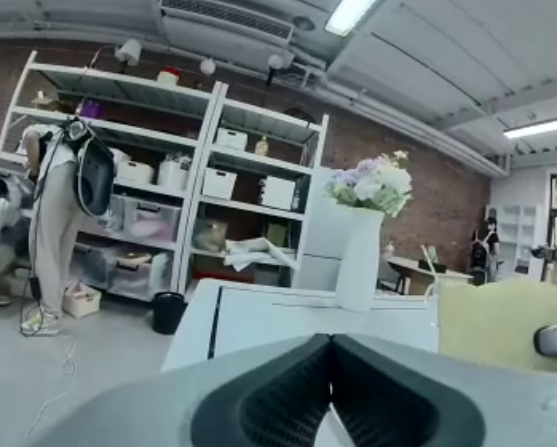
(1) Which of these two is further from the camera: the surface at x=383, y=185, the surface at x=428, y=197?
Solution: The surface at x=428, y=197.
(2) how far away is the surface at x=259, y=55 from the surface at x=383, y=185
Solution: ~8.2 feet.
(3) camera to the surface at x=209, y=16 distance pls
Solution: ~5.9 feet.
(4) Range to the surface at x=415, y=141?
Solution: ~10.5 feet.
(5) Between the surface at x=553, y=206 and the surface at x=530, y=284, which is nearer the lens?
Solution: The surface at x=530, y=284.
